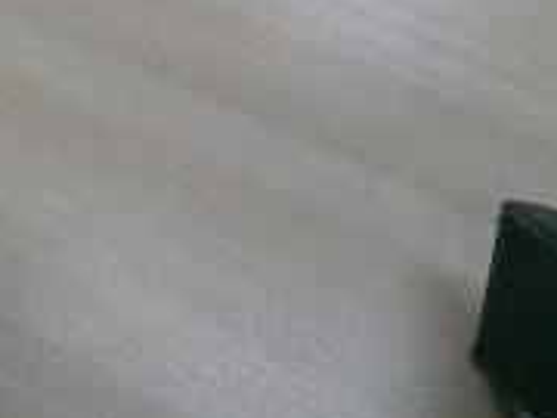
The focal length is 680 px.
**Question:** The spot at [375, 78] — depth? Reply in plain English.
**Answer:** Close to 13.4 centimetres.

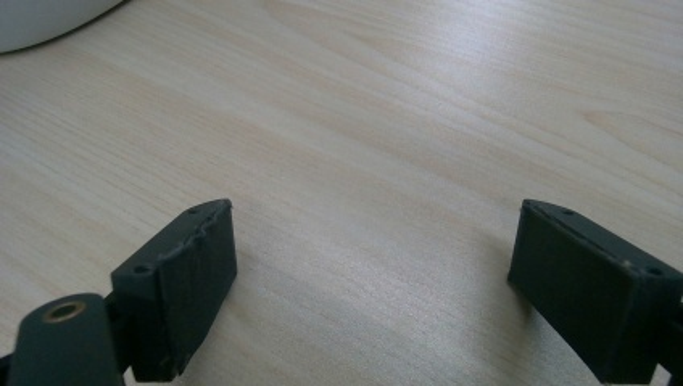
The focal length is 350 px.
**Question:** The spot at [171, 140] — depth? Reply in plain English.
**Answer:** Close to 12.7 centimetres.

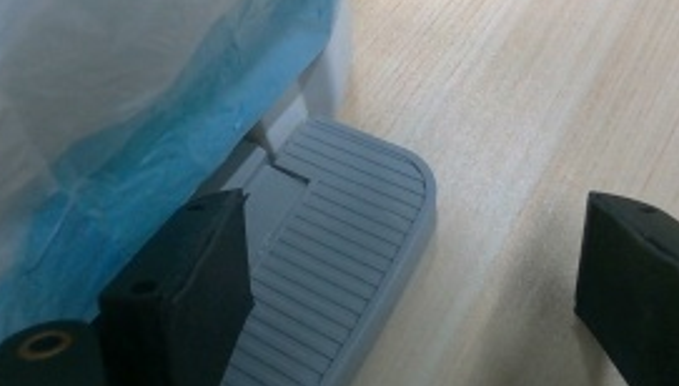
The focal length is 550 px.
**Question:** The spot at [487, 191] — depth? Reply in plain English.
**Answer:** Close to 12.7 centimetres.

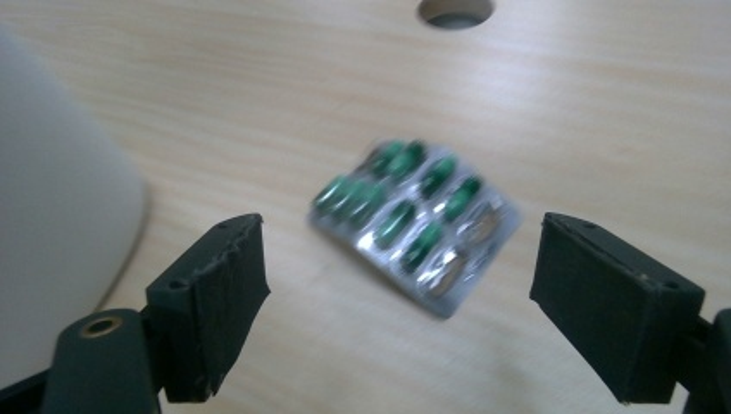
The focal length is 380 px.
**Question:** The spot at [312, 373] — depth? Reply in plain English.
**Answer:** Close to 13.7 centimetres.

